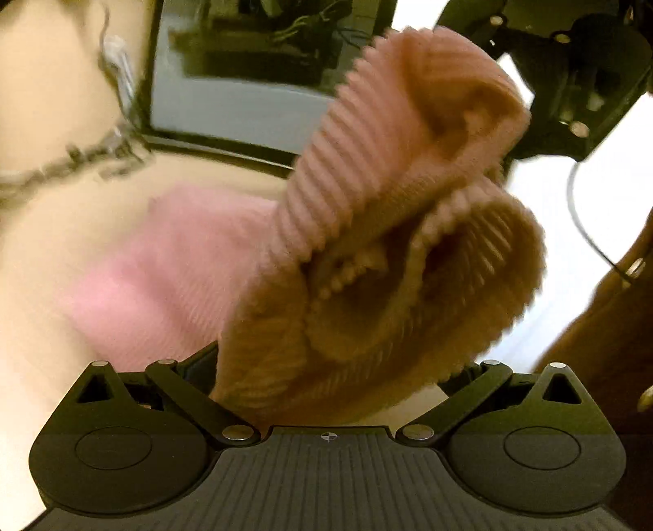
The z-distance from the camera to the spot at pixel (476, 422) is 6 cm.
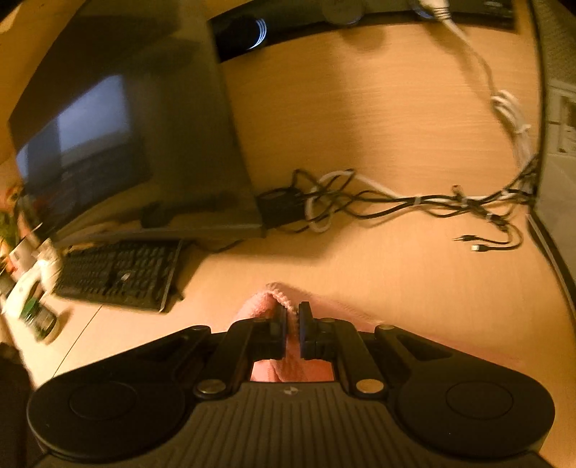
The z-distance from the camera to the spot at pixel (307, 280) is 37 cm.
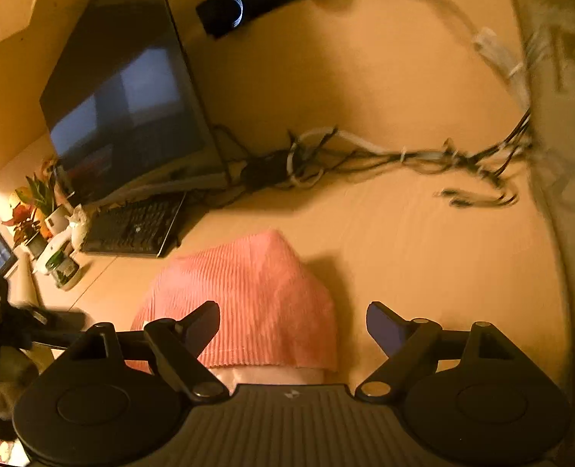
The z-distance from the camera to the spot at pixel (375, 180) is 43 cm.
